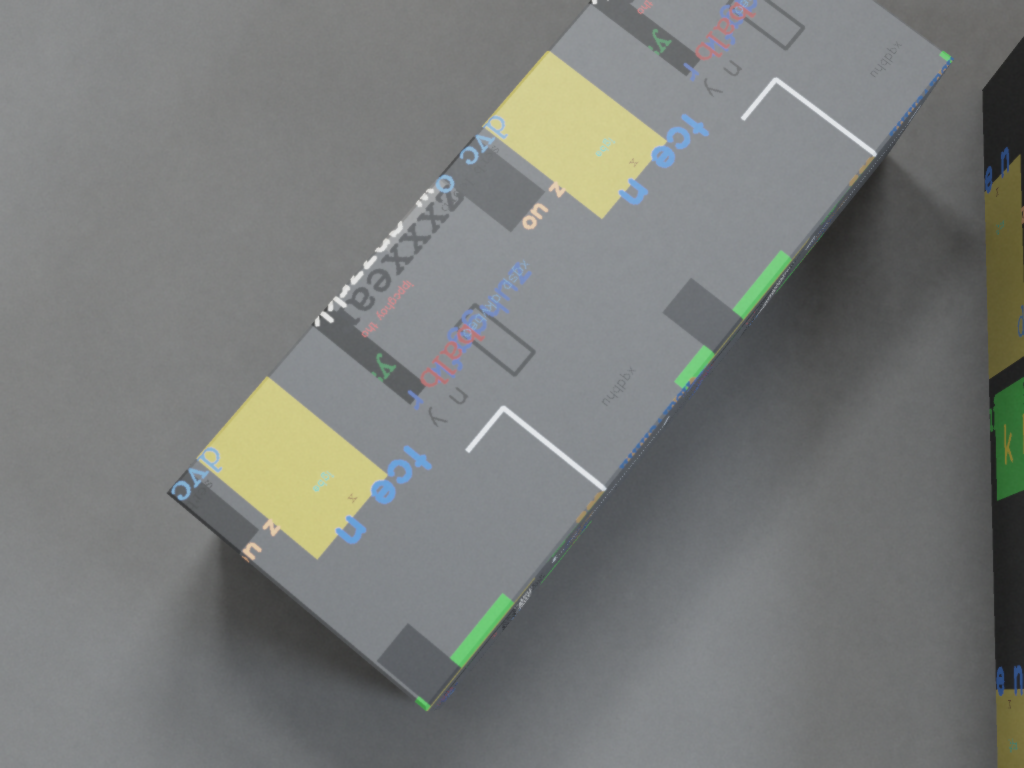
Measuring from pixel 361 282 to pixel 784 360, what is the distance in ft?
0.419

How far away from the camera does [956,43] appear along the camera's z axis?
0.455 meters

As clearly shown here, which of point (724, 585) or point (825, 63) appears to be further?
point (724, 585)

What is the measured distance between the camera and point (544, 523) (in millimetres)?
360

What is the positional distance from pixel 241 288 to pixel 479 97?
8.4cm

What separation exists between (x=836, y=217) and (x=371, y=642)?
0.178 meters

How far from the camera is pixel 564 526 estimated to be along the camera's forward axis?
0.360 m

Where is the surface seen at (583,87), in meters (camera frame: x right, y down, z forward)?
(0.017, -0.069, 0.379)

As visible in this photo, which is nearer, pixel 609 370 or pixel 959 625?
pixel 609 370

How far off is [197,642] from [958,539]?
20.1 centimetres

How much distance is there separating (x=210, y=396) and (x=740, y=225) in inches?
5.99

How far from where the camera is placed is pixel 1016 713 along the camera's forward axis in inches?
15.84

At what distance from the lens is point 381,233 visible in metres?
0.444

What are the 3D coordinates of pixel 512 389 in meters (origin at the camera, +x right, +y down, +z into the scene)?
(0.000, 0.001, 0.366)

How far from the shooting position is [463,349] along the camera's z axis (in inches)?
14.46

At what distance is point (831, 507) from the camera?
1.410 ft

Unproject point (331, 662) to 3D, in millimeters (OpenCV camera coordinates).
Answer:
(-47, 72, 422)

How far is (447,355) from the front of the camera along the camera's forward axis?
14.45 inches

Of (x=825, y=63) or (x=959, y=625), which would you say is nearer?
(x=825, y=63)

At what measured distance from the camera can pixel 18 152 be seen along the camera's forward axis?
44.8 cm

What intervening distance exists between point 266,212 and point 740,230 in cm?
14.0
